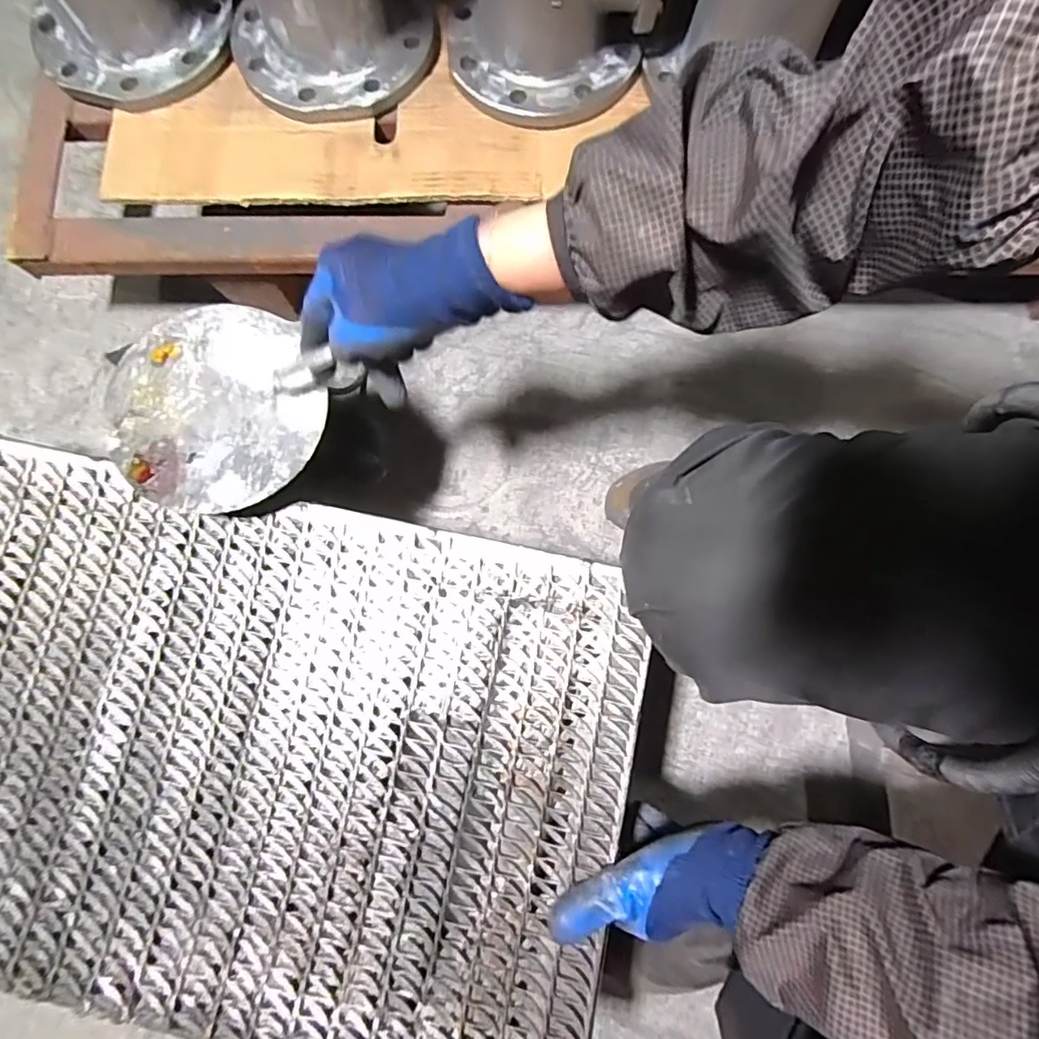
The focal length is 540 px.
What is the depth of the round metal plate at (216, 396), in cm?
41.9
